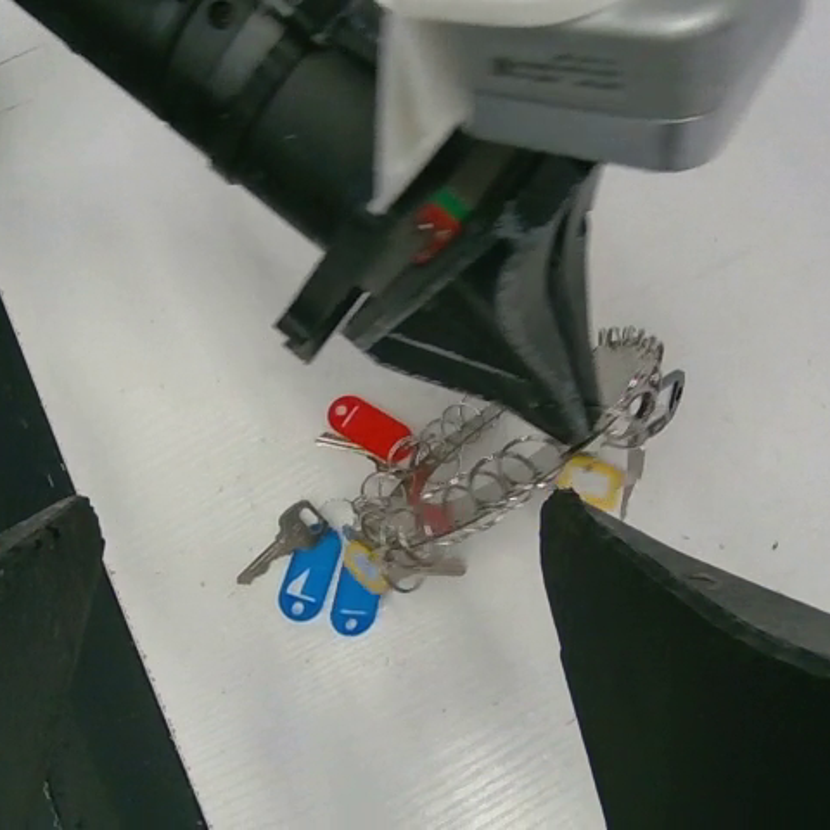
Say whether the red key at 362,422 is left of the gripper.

no

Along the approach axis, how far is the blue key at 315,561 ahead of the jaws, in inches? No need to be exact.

4 in

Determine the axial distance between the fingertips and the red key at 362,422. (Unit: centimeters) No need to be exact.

16 cm

